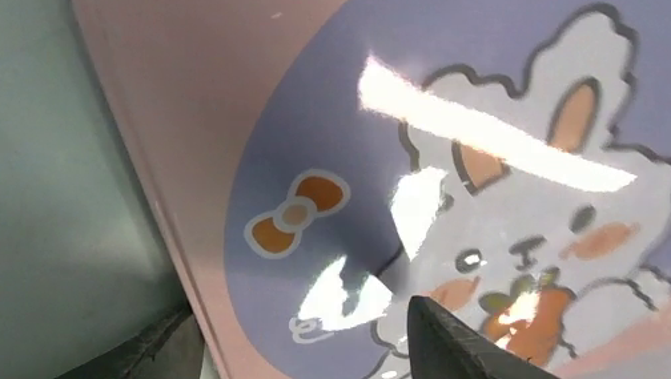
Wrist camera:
### Let me know the depth of the point at column 280, row 137.
1: 51 cm
2: 106 cm
3: 12 cm
4: 25 cm
3: 12 cm

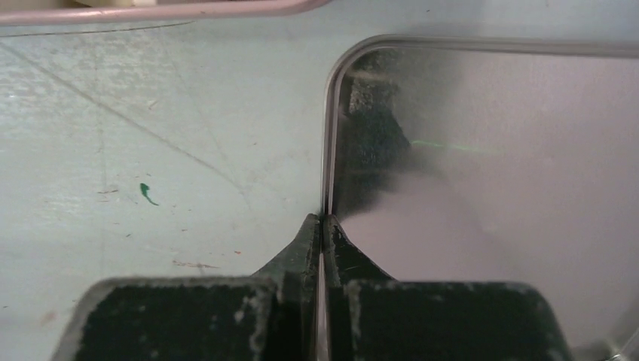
### Let me know the depth of the point at column 337, row 36.
1: 7 cm
2: 31 cm
3: 11 cm
4: 19 cm
3: 11 cm

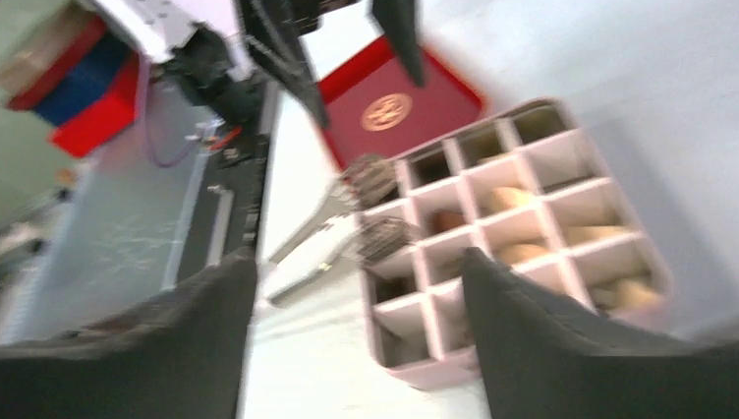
### Let me know the depth of the point at column 505, row 241.
1: 32 cm
2: 60 cm
1: 32 cm

